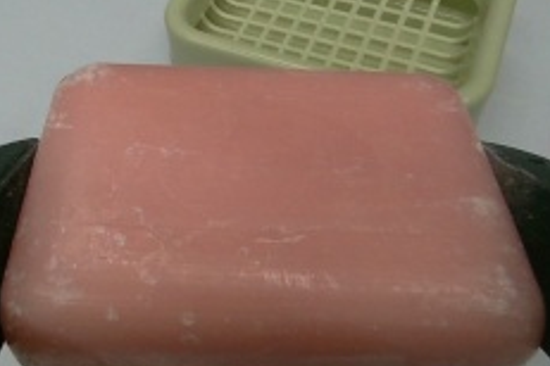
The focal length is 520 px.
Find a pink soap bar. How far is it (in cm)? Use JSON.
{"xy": [265, 236], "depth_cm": 7.2}
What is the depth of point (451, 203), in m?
0.077
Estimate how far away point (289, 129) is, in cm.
8.5
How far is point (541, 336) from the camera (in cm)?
7.0
